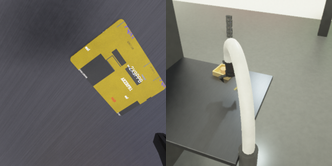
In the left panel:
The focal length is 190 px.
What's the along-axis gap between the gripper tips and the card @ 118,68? around 84 mm
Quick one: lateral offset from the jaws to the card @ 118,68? 50 mm to the right
